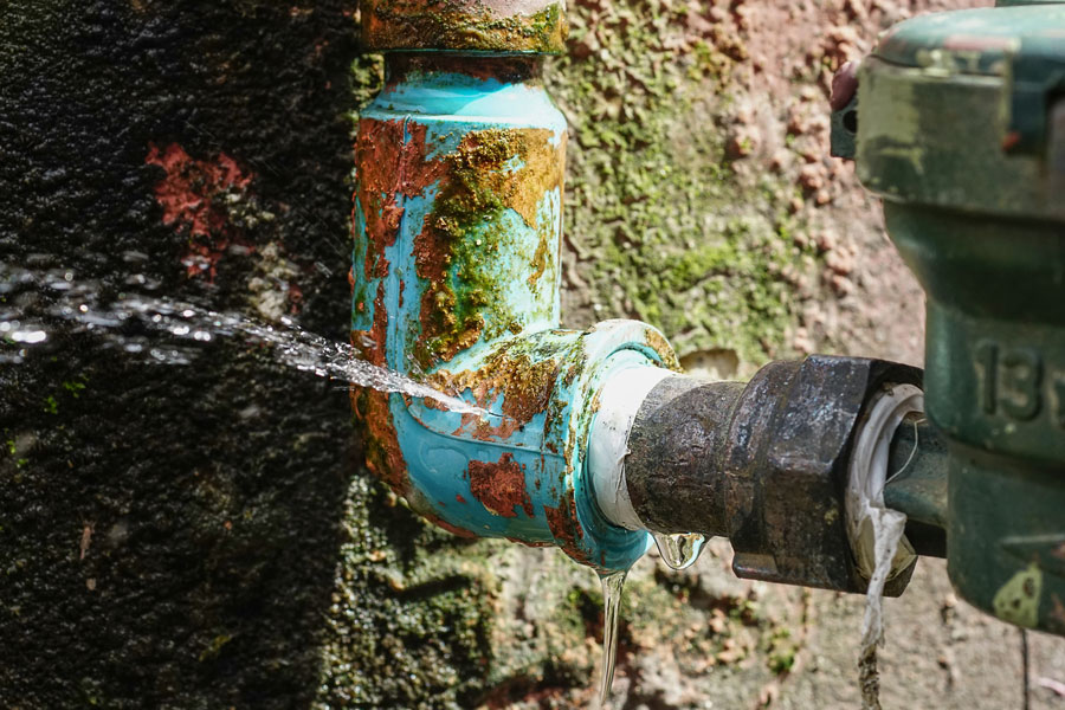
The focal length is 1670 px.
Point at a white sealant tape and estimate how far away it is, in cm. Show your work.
Pixel: (617, 439)
Edge pixels: (607, 518), (630, 367)
Size in the image = √((630 - 607)² + (518 - 367)²) = 153 px
Physical size ≈ 2.4 cm
Depth = focal length × physical size / size in the image = 1670 × 2.4 / 153 = 26.2 cm
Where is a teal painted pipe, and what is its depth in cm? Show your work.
Pixel: (479, 308)
Edge pixels: (433, 52), (529, 542)
Size in the image = √((529 - 433)² + (542 - 52)²) = 499 px
Physical size ≈ 8.1 cm
Depth = focal length × physical size / size in the image = 1670 × 8.1 / 499 = 27.1 cm
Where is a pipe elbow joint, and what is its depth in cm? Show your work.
Pixel: (515, 440)
Edge pixels: (382, 478), (673, 367)
Size in the image = √((673 - 382)² + (478 - 367)²) = 311 px
Physical size ≈ 5.0 cm
Depth = focal length × physical size / size in the image = 1670 × 5.0 / 311 = 26.8 cm
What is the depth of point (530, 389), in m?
0.26
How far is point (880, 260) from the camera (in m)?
0.37
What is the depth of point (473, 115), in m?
0.27
